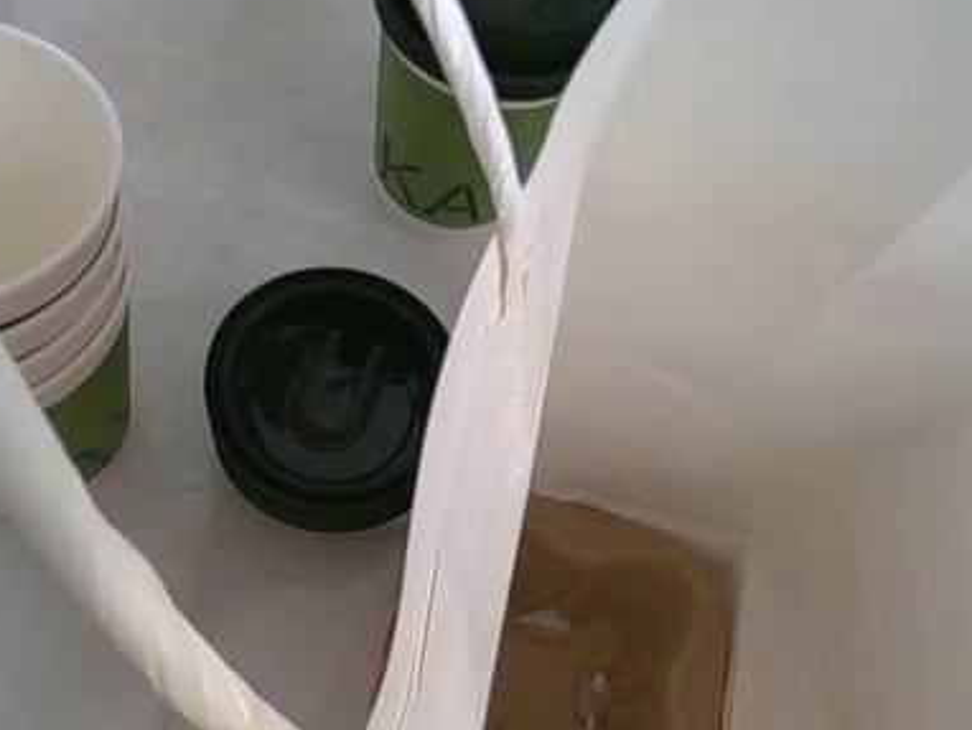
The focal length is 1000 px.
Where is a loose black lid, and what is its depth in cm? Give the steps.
Location: (324, 395)
Endpoints: (288, 523), (345, 267)
Size in the image = sqrt((345 - 288)^2 + (523 - 267)^2) = 262 px
True size ≈ 9.5 cm
Depth = focal length * true size / size in the image = 1000 * 9.5 / 262 = 36.3 cm
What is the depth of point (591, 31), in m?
0.327
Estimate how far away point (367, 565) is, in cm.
37.5
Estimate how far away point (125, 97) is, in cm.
44.6
